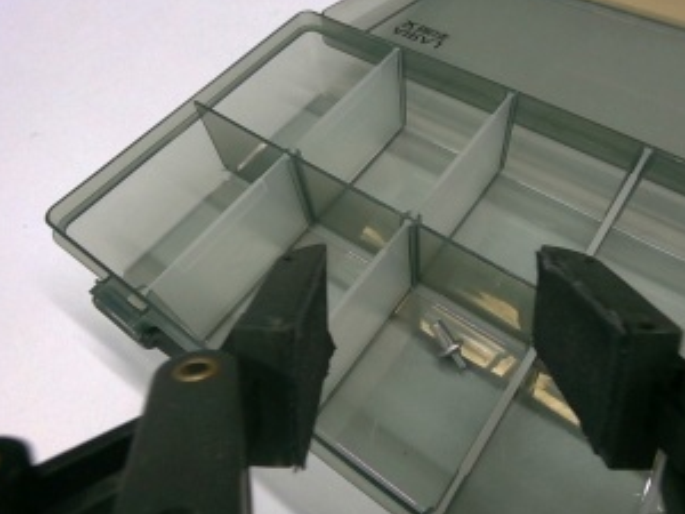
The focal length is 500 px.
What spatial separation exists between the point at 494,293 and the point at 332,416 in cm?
6.4

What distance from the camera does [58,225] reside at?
16.3 cm

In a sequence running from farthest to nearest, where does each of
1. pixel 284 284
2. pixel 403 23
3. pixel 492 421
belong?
1. pixel 403 23
2. pixel 492 421
3. pixel 284 284

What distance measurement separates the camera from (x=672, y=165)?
0.467 feet

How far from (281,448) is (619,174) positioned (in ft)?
0.578

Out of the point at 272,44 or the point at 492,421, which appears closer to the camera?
the point at 492,421

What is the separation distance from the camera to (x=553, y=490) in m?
0.138

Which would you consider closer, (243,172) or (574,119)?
(574,119)

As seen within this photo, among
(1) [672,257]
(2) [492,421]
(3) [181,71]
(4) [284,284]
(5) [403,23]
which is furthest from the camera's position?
(3) [181,71]

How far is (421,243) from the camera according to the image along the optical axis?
0.150 m

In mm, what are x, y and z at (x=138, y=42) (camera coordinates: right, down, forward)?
(-110, -117, 279)

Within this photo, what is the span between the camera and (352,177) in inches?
7.98

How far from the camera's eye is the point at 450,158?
206 mm

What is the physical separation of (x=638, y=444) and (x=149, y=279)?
0.566ft

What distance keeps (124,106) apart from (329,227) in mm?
134

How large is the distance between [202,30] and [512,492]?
268 millimetres

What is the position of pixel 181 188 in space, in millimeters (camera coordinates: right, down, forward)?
(-62, -27, 199)

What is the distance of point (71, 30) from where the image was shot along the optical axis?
0.292 meters

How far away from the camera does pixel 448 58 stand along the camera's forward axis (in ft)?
0.735

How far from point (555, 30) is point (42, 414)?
0.266 m

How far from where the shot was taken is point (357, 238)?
0.182 m

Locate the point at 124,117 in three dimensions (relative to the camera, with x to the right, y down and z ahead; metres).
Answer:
(-0.104, -0.067, 0.248)

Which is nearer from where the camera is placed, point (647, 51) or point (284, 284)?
point (284, 284)
